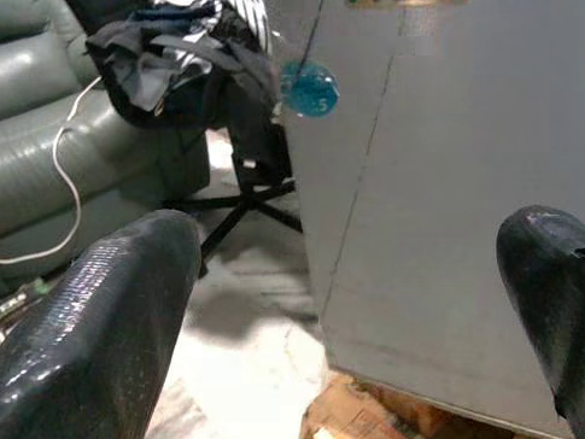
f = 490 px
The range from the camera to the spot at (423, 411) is 86cm.
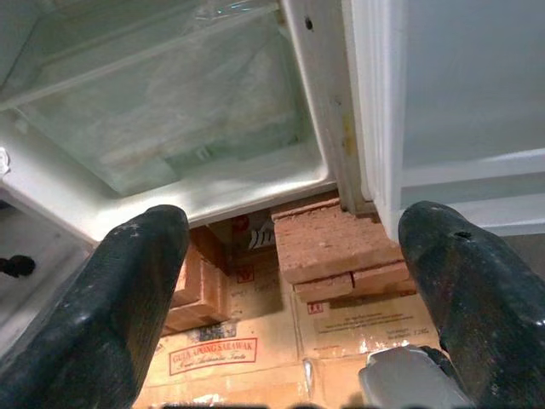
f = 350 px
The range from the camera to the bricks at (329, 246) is 52cm.
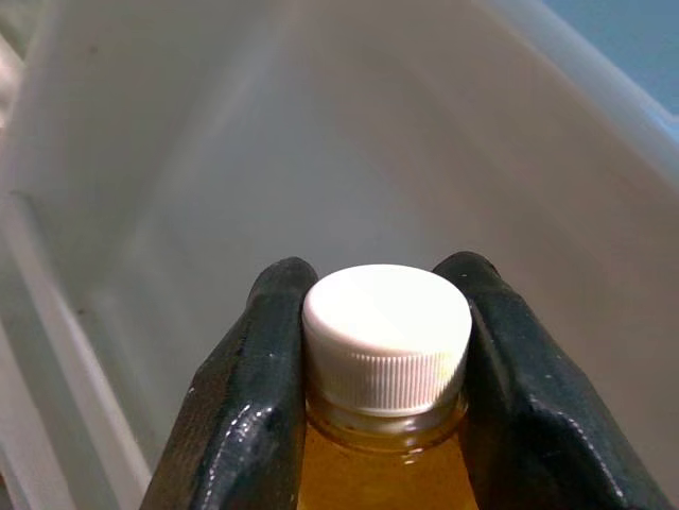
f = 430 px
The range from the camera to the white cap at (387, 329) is 6cm.
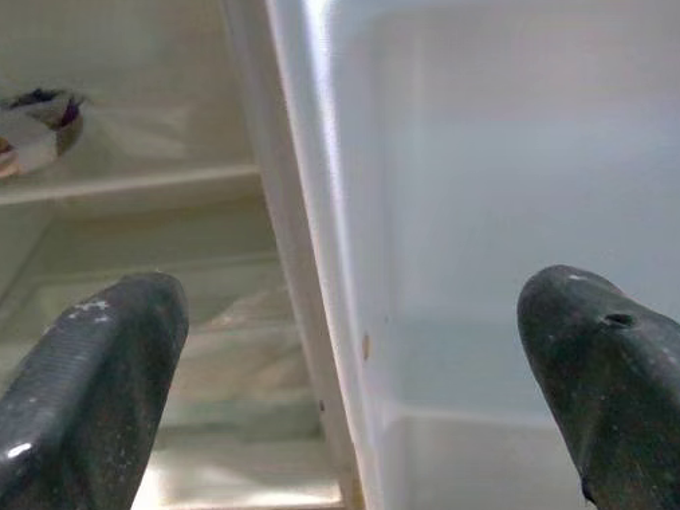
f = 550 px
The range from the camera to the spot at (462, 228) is 29cm.
